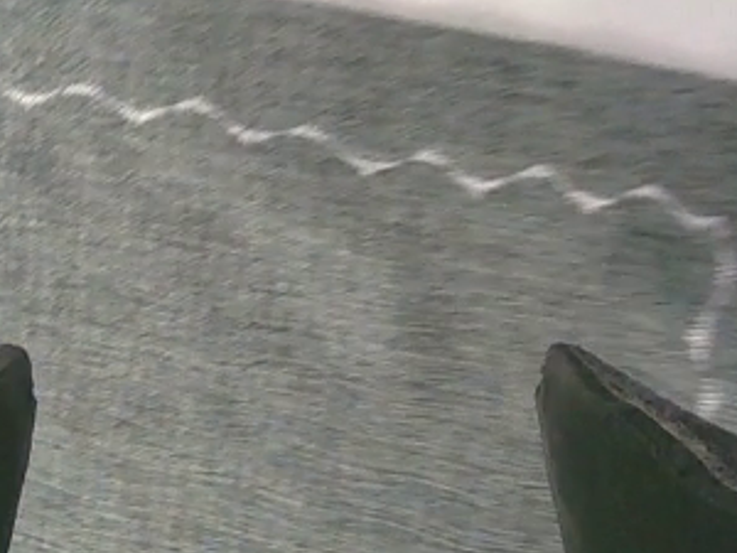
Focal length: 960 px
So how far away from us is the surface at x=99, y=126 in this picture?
18.0cm.
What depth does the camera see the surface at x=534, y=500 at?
18.1cm.
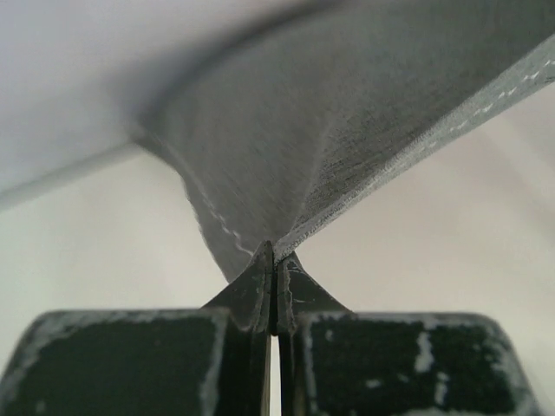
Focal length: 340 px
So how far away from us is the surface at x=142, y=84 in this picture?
43.6cm.
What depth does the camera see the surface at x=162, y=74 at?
43.9cm.
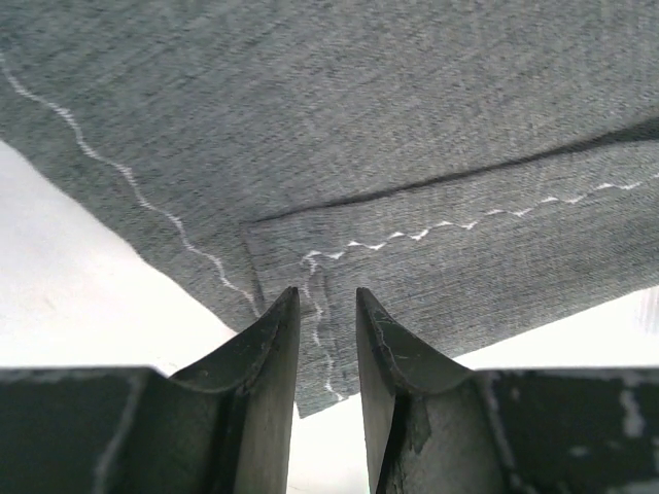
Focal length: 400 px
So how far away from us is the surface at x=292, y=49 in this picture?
11.4cm.
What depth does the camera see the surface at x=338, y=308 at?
17.2cm.
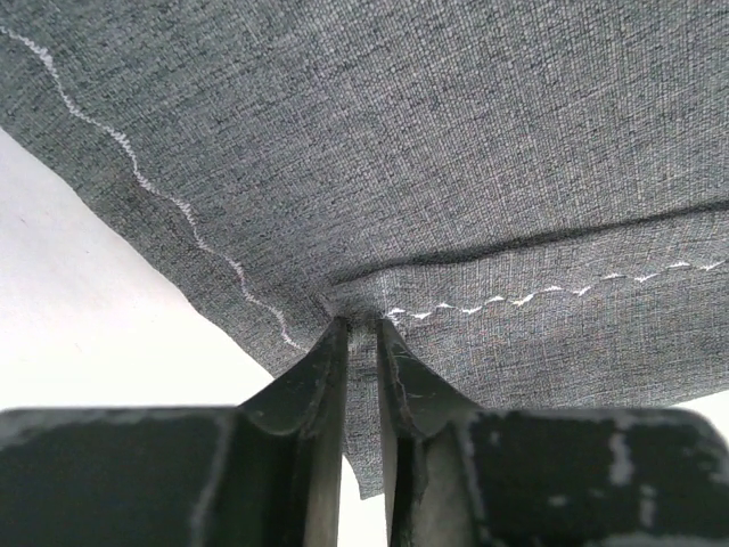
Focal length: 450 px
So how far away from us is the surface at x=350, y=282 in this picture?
14.2cm.
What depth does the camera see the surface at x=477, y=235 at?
13.4cm.
